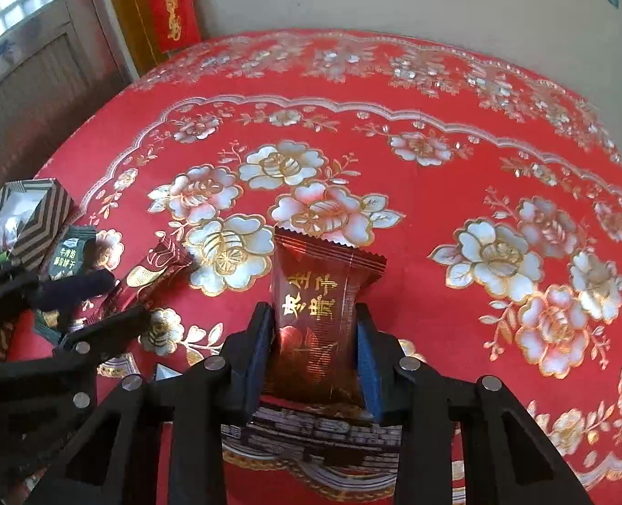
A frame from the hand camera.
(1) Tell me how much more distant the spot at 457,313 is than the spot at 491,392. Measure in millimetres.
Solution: ~62 millimetres
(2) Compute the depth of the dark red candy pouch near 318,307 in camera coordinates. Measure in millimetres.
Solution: ~106 millimetres
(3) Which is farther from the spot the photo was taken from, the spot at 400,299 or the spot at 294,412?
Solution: the spot at 400,299
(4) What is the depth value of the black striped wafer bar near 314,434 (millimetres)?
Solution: ~98 millimetres
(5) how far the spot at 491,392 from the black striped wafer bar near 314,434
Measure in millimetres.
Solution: ~72 millimetres
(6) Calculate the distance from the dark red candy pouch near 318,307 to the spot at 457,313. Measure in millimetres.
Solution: ~73 millimetres
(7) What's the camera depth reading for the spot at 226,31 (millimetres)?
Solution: ~458 millimetres
